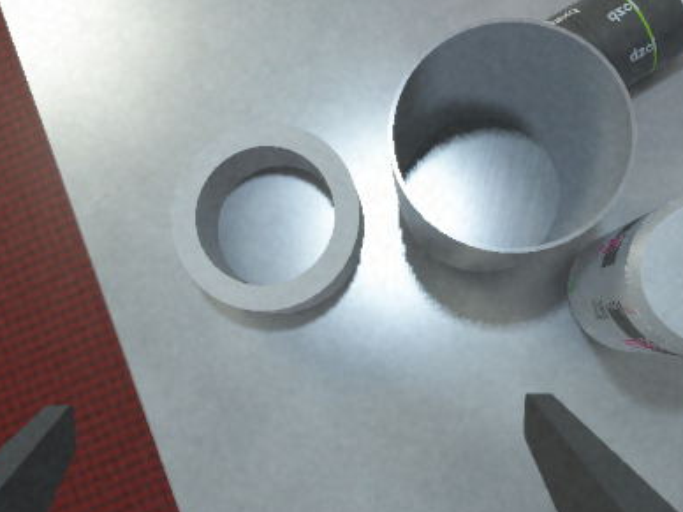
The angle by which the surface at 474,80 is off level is 89°.
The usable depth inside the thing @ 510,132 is 5.1 in.
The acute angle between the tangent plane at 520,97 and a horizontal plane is 88°.
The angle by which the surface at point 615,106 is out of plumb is 0°.
